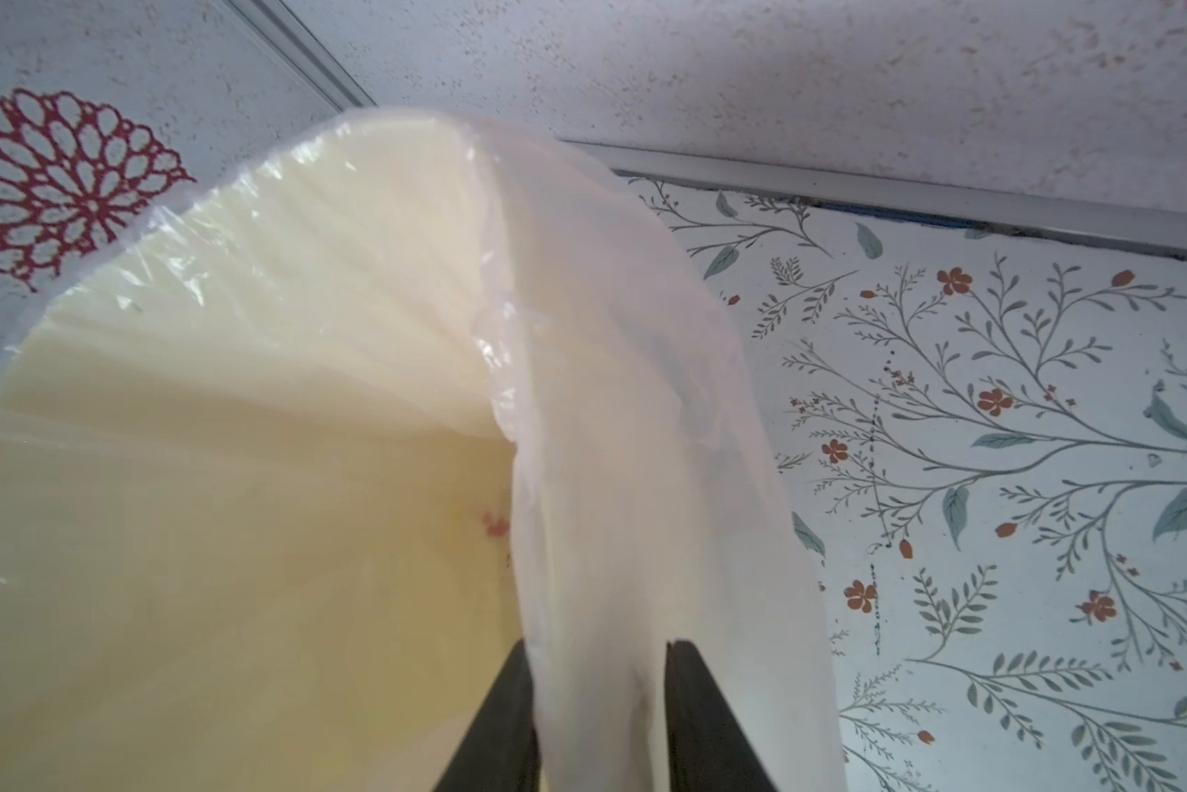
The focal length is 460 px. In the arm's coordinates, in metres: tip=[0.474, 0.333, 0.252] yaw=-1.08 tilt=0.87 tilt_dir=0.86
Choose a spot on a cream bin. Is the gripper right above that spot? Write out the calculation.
Cream bin: pixel (235, 503)
Spot straight below the gripper: (742, 603)
Gap right in the image: about -0.187 m
Gap up in the image: about 0.044 m
Image right, in the arm's axes = (cos(yaw), sin(yaw)) = (cos(-1.08), sin(-1.08)) = (0.471, -0.882)
Image up, in the arm's axes = (-sin(yaw), cos(yaw)) = (0.882, 0.471)
Move = gap right * image right + gap up * image up = -0.187 * (0.471, -0.882) + 0.044 * (0.882, 0.471) = (-0.049, 0.186) m
Goal = tip + move = (0.474, 0.333) + (-0.049, 0.186) = (0.425, 0.519) m
Distance to move = sqrt((-0.049)^2 + 0.186^2) = 0.192 m
Lined up (within 0.02 m)? 0.192 >= 0.02, so no
